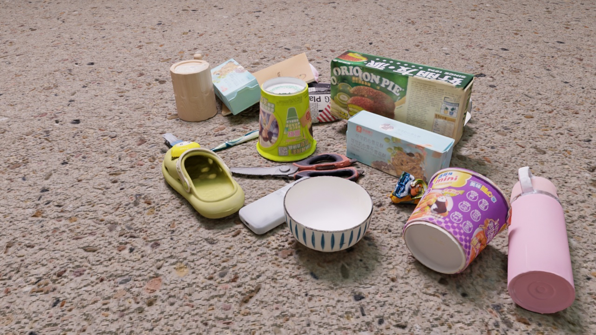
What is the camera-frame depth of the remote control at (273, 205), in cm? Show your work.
Opposite edges: (238, 212), (308, 177)
True span across the line of sight ≈ 11.5 cm
Apparent span = sqrt((308 - 238)^2 + (212 - 177)^2) = 78 px
Focal length ≈ 430 px
Depth = focal length * true span / apparent span = 430 * 11.5 / 78 = 63.4 cm
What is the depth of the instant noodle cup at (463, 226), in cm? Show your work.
Opposite edges: (491, 181), (415, 258)
True span across the line of sight ≈ 13.6 cm
Apparent span = sqrt((491 - 415)^2 + (258 - 181)^2) = 108 px
Depth = focal length * true span / apparent span = 430 * 13.6 / 108 = 54.1 cm
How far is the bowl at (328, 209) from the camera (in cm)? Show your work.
Opposite edges: (284, 209), (372, 209)
True span across the line of sight ≈ 11.9 cm
Apparent span = 372 - 284 = 88 px
Depth = focal length * true span / apparent span = 430 * 11.9 / 88 = 58.1 cm
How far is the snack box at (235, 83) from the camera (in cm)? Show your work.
Opposite edges: (222, 63), (248, 108)
True span across the line of sight ≈ 11.0 cm
Apparent span = sqrt((248 - 222)^2 + (108 - 63)^2) = 52 px
Depth = focal length * true span / apparent span = 430 * 11.0 / 52 = 91.0 cm
